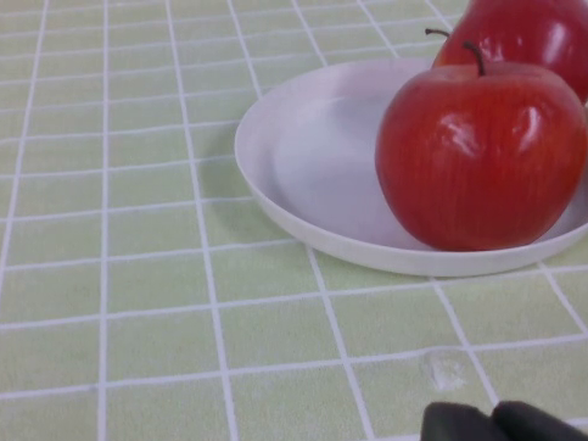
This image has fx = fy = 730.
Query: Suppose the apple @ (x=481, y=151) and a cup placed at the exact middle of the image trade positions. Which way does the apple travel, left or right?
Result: left
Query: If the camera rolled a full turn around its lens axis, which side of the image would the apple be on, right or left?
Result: right
